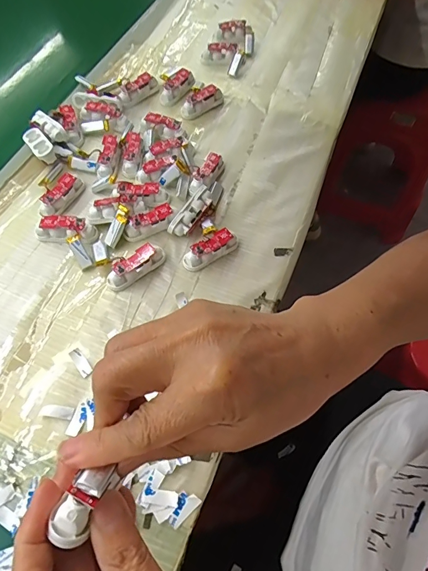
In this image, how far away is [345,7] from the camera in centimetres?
64.1

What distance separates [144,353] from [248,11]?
66.6 cm

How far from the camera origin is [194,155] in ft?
1.537

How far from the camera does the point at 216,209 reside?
1.416 ft

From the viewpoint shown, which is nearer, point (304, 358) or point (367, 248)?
point (304, 358)

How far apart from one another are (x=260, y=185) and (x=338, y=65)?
272mm

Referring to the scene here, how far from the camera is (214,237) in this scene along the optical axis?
0.393 m

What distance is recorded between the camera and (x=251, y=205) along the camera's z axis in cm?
43.9

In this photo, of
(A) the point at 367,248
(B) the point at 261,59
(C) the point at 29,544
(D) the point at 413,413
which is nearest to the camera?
(C) the point at 29,544

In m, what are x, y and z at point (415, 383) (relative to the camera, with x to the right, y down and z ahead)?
(0.338, 0.164, 0.660)

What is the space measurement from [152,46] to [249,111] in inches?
7.74

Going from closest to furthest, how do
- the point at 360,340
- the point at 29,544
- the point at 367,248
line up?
the point at 29,544, the point at 360,340, the point at 367,248

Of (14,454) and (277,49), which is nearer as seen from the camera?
(14,454)

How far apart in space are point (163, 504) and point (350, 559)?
0.530 ft

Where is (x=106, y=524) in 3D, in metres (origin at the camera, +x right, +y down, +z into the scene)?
(-0.049, 0.110, 0.181)

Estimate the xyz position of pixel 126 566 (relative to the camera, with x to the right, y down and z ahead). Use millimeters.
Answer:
(-38, 124, 173)

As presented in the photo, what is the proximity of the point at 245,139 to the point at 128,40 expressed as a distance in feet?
0.835

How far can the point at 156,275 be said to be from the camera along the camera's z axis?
1.284 ft

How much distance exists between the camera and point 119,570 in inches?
6.79

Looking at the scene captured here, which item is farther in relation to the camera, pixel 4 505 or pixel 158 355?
pixel 4 505

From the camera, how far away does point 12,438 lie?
0.316 meters

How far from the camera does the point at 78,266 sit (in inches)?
15.47

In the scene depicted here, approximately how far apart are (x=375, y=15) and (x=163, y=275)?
58.7 centimetres
